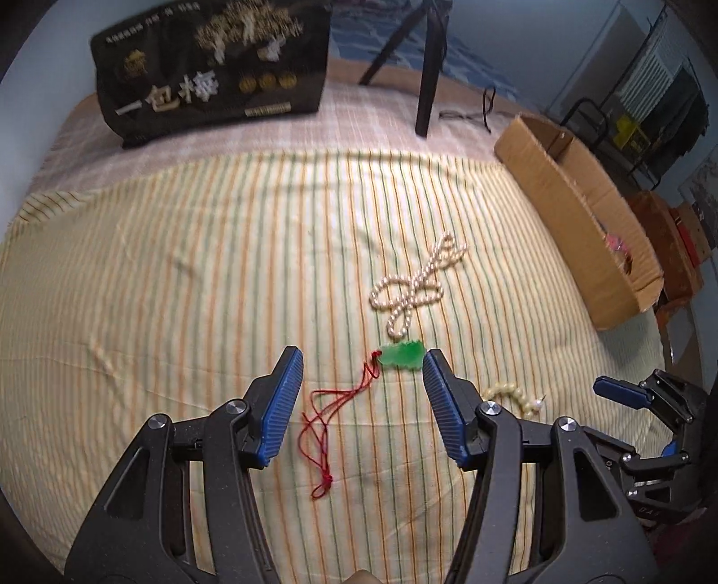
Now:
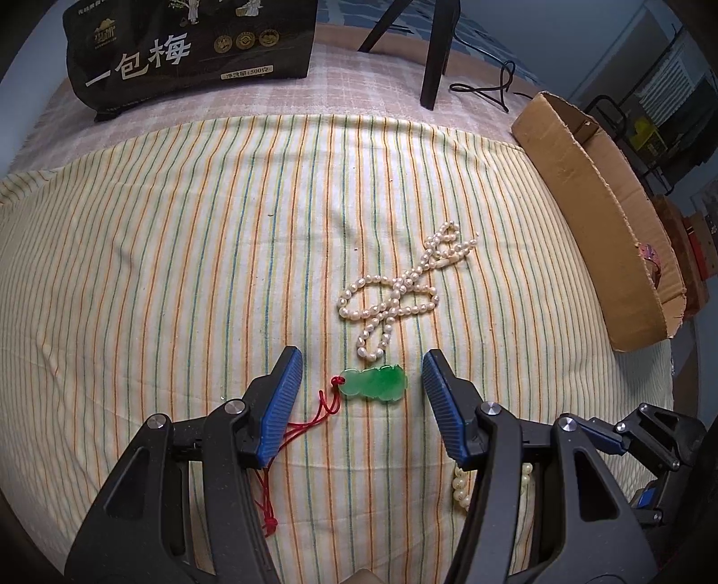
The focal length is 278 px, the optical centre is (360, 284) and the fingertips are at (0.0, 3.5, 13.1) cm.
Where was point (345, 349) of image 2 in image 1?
[379, 330]
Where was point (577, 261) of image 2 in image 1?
[556, 257]
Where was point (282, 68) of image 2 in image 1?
[298, 106]
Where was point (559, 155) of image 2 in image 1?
[535, 169]
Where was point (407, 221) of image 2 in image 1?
[414, 234]
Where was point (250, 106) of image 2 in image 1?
[276, 141]
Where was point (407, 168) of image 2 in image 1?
[411, 192]
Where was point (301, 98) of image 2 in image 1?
[318, 134]
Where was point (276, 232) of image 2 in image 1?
[316, 246]
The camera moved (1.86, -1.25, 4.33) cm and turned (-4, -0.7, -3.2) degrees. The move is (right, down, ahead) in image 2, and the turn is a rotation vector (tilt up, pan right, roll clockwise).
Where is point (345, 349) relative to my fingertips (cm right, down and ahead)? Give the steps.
Match in image 1: (379, 330)
Lens distortion: small
Corrected for the turn = (379, 330) rotated by (4, 0.7, 3.2) degrees = (380, 311)
Disparity in y = 311 - 349 = -38 px
Pixels from centre = 311 - 284 = 27 px
Depth = (focal length * move down - pixels from centre * move ahead) / disparity = (278 * (-1.25) - 27 * 4.33) / (-38) = (-347.5 - 116.91) / (-38) = -464.41 / (-38) = 12.2 cm
Right of the camera = (x - centre x) * depth / focal length = (345 - 360) * 12.2 / 278 = -0.7 cm
Down from the camera = (y - centre y) * depth / focal length = (349 - 284) * 12.2 / 278 = 2.9 cm
Offset = (right, down, depth) - fingertips = (-0.7, 2.9, 12.2) - (0.0, 3.5, 13.1) = (-0.7, -0.6, -0.9) cm
If I closed now, would that point be between the fingertips? yes
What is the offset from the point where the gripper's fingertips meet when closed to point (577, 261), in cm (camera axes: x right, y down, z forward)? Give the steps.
Match in image 1: (556, 257)
Lens distortion: too large to triangulate
Estimated depth ≈ 18.6 cm
Right of the camera ≈ 19.0 cm
Down from the camera ≈ -2.0 cm
Offset = (right, down, depth) - fingertips = (19.0, -2.0, 18.6) - (0.0, 3.5, 13.1) = (19.0, -5.5, 5.5) cm
If I closed now, would that point be between the fingertips? no
